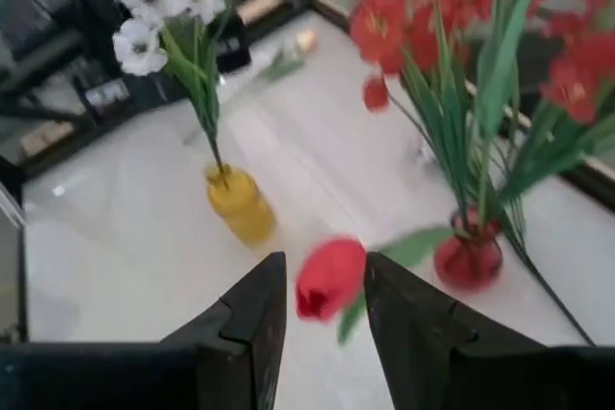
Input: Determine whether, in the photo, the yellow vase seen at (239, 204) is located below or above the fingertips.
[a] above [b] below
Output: a
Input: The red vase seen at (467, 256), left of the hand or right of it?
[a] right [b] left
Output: a
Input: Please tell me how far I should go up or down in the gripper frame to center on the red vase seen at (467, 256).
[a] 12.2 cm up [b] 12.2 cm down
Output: b
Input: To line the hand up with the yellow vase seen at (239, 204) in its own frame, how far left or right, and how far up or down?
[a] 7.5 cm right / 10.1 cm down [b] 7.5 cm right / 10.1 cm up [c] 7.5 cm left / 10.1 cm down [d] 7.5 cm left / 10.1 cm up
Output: c
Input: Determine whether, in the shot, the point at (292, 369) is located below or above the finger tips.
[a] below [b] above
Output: a
